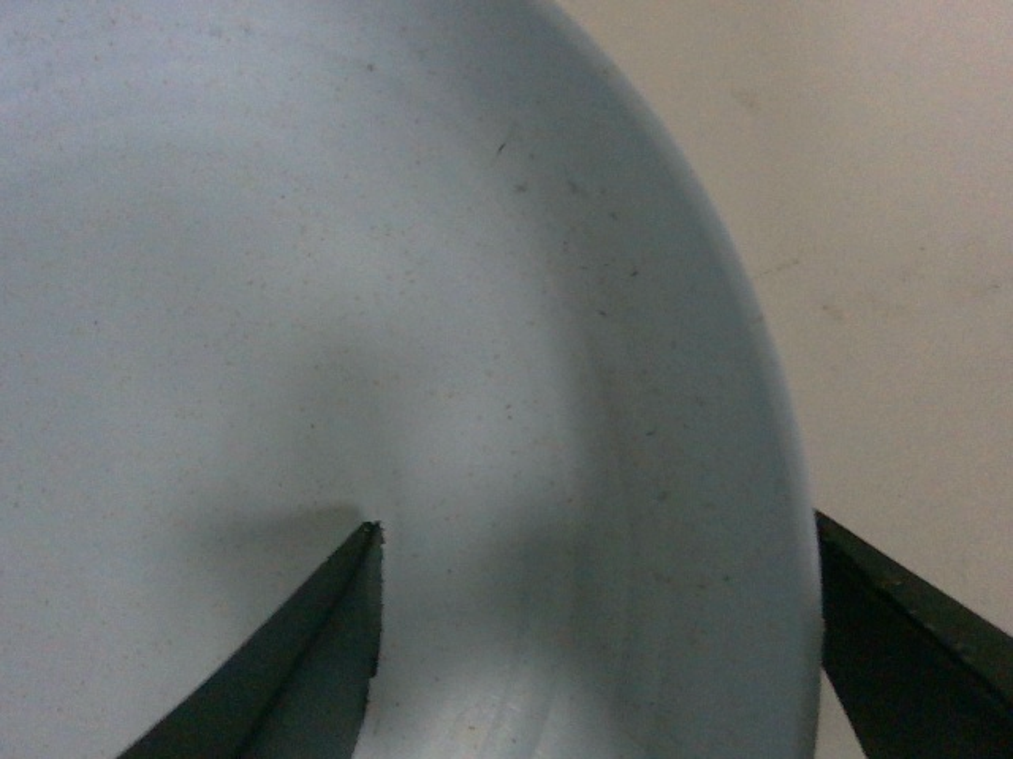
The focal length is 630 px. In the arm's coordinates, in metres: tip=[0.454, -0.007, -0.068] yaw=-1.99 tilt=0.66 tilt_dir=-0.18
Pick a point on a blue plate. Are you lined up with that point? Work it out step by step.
Blue plate: pixel (315, 237)
Spot straight below the gripper: (558, 526)
Error right in the image ≈ -0.044 m
Error up in the image ≈ 0.048 m
Image right, in the arm's axes = (cos(yaw), sin(yaw)) = (cos(-1.99), sin(-1.99)) = (-0.407, -0.913)
Image up, in the arm's axes = (-sin(yaw), cos(yaw)) = (0.913, -0.407)
Move = error right × image right + error up × image up = -0.044 × (-0.407, -0.913) + 0.048 × (0.913, -0.407) = (0.062, 0.021) m
Goal = tip + move = (0.454, -0.007) + (0.062, 0.021) = (0.516, 0.014) m
Length of the move = √(0.062² + 0.021²) = 0.065 m
Lined up (within 0.02 m)? 0.065 ≥ 0.02, so no
